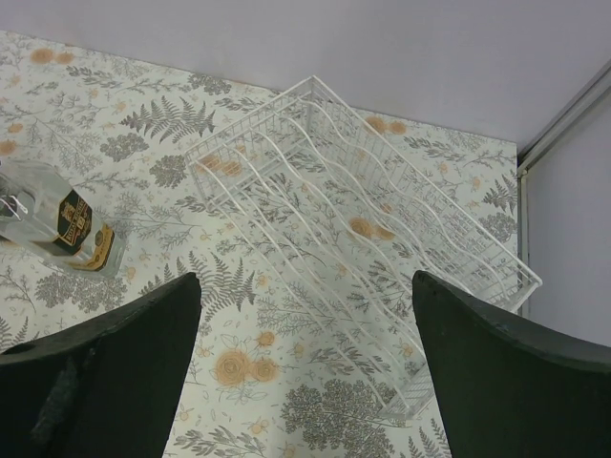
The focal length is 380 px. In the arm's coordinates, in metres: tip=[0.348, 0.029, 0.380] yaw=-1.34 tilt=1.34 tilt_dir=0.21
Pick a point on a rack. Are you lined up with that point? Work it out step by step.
Rack: at (342, 218)
Where the gripper would land if lowered vertically: (291, 378)
Error right in the image ≈ 0.073 m
Error up in the image ≈ 0.225 m
Image right, in the arm's axes = (cos(yaw), sin(yaw)) = (cos(-1.34), sin(-1.34)) = (0.229, -0.973)
Image up, in the arm's axes = (-sin(yaw), cos(yaw)) = (0.973, 0.229)
Move = error right * image right + error up * image up = 0.073 * (0.229, -0.973) + 0.225 * (0.973, 0.229) = (0.236, -0.020) m
Target = tip + move = (0.348, 0.029) + (0.236, -0.020) = (0.584, 0.009) m
Distance to move = sqrt(0.236^2 + (-0.020)^2) = 0.237 m
Lined up (within 0.02 m)? 0.237 >= 0.02, so no
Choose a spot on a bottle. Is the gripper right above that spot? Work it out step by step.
Bottle: at (45, 217)
Where the gripper would land if lowered vertically: (291, 378)
Error right in the image ≈ -0.242 m
Error up in the image ≈ 0.127 m
Image right, in the arm's axes = (cos(yaw), sin(yaw)) = (cos(-1.34), sin(-1.34)) = (0.229, -0.973)
Image up, in the arm's axes = (-sin(yaw), cos(yaw)) = (0.973, 0.229)
Move = error right * image right + error up * image up = -0.242 * (0.229, -0.973) + 0.127 * (0.973, 0.229) = (0.068, 0.265) m
Target = tip + move = (0.348, 0.029) + (0.068, 0.265) = (0.416, 0.294) m
Distance to move = sqrt(0.068^2 + 0.265^2) = 0.274 m
Lined up (within 0.02 m)? 0.274 >= 0.02, so no
